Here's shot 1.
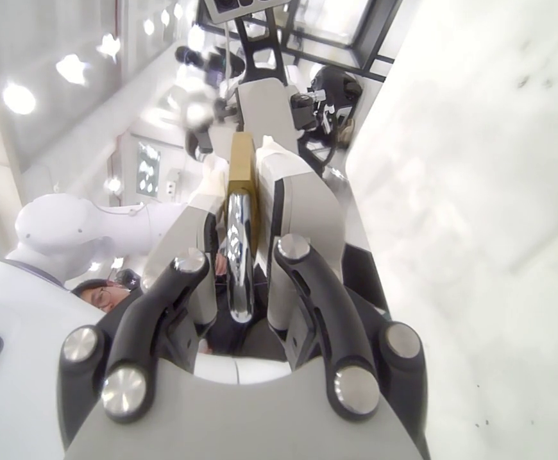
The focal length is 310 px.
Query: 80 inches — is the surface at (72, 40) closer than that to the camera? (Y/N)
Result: N.
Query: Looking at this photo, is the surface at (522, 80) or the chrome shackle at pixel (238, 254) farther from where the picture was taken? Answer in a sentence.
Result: Of the surface at (522, 80) and the chrome shackle at pixel (238, 254), the one sitting further away is the surface at (522, 80).
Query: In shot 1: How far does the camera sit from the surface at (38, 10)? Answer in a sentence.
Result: The surface at (38, 10) sits 102.8 inches from the camera.
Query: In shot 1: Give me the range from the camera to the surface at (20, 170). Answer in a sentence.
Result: In camera coordinates, the surface at (20, 170) has a depth of 118.8 inches.
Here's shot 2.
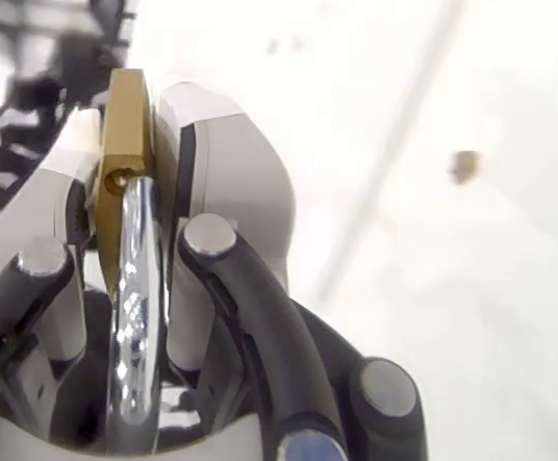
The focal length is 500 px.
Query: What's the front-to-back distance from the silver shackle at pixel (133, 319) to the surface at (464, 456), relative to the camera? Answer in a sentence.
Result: The surface at (464, 456) sits deeper in the scene than the silver shackle at pixel (133, 319), by 5.3 inches.
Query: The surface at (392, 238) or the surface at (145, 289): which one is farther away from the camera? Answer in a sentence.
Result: Between the surface at (392, 238) and the surface at (145, 289), the more distant from the lens is the surface at (392, 238).
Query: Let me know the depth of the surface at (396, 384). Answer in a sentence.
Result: The surface at (396, 384) appears at a camera distance of 3.3 inches.
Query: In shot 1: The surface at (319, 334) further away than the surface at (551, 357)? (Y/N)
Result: N.
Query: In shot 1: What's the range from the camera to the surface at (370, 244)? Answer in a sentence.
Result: From the lens, the surface at (370, 244) is about 17.5 inches away.
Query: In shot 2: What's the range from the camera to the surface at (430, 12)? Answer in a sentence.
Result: The surface at (430, 12) is at a depth of 8.7 inches.
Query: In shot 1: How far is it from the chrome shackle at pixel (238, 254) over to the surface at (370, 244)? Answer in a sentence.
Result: Between the chrome shackle at pixel (238, 254) and the surface at (370, 244), the distance is 14.4 inches.
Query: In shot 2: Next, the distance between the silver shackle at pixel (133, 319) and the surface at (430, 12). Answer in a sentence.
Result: The surface at (430, 12) lies at a distance from the silver shackle at pixel (133, 319) of about 7.5 inches.
